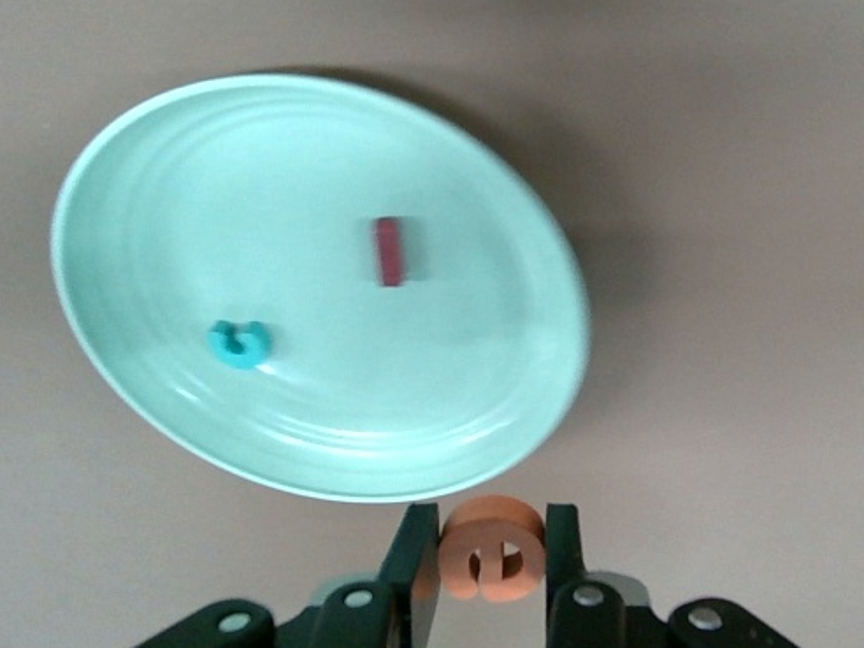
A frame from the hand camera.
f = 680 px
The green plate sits 25.2 centimeters from the camera.
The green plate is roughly 19.4 centimeters across.
